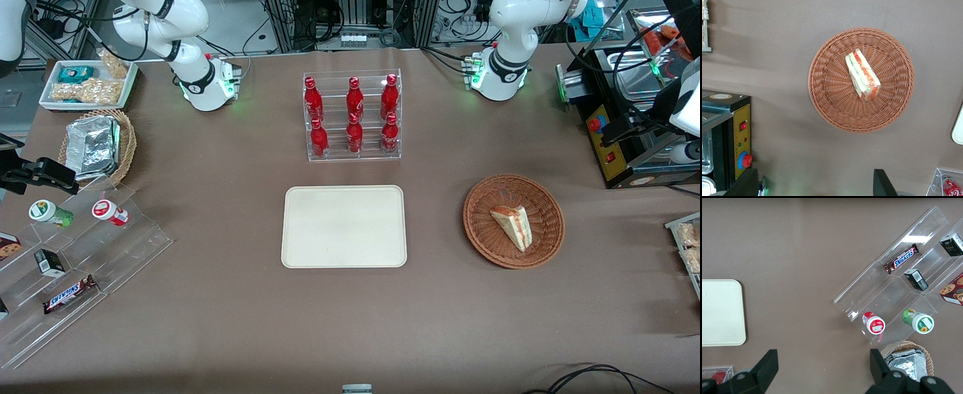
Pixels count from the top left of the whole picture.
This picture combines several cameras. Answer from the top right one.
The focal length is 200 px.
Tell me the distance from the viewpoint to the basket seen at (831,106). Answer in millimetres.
611 millimetres
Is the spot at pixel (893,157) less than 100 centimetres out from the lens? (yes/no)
yes
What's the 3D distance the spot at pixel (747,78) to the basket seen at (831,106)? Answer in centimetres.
28.6 centimetres
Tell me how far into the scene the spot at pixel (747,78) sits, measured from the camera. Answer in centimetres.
63.3 centimetres
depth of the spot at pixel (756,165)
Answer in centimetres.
70.5 centimetres
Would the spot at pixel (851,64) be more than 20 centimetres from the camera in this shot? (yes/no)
yes
